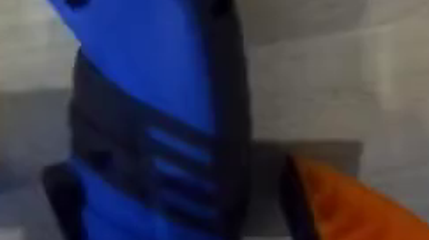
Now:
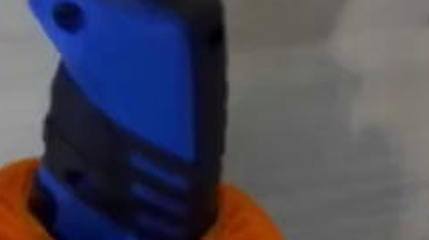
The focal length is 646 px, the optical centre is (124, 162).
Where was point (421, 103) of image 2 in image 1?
out of view
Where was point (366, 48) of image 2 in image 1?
[413, 36]
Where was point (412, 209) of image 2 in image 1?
out of view
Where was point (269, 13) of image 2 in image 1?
out of view
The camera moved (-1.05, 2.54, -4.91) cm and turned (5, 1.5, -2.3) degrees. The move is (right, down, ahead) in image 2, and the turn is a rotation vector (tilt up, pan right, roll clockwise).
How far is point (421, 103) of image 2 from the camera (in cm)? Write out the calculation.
Match in image 1: out of view, so can't triangulate
Depth ≈ 24.6 cm
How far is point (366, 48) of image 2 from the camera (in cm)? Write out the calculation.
Match in image 1: (413, 36)
Lens distortion: small
Without the rotation = (413, 36) rotated by (-5, -1.5, 2.3) degrees = (393, 106)
Disparity in y = 106 − 48 = 58 px
Pixels from centre = 106 − 162 = -56 px
Depth = (focal length × move down − pixels from centre × move ahead) / disparity = (646 × 2.54 − (-56) × (-4.91)) / 58 = (1640.84 − 274.96) / 58 = 1365.88 / 58 = 23.5 cm
